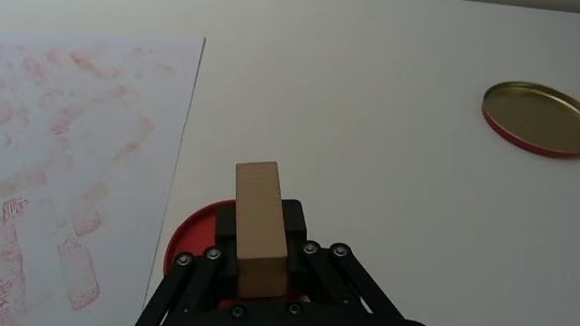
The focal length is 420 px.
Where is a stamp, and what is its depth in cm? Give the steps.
Pixel: (259, 218)
Edges: (236, 230), (284, 228)
Size in the image = √((284 - 236)² + (230 - 228)²) = 48 px
Actual size ≈ 1.7 cm
Depth = focal length × actual size / size in the image = 420 × 1.7 / 48 = 14.9 cm
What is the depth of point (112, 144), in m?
0.24
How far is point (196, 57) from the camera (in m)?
0.31
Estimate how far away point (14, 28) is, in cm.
33.4
